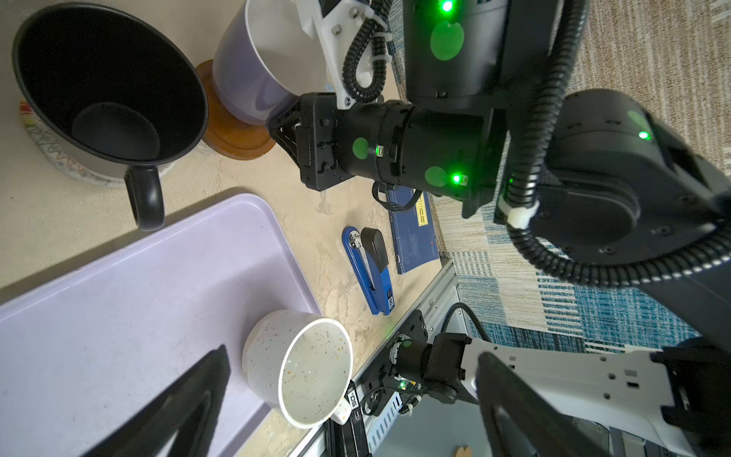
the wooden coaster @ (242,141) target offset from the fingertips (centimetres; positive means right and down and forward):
(-12.9, -3.2, 24.3)
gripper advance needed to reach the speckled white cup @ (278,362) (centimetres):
8.5
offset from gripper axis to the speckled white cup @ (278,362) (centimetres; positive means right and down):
(-6.6, 11.5)
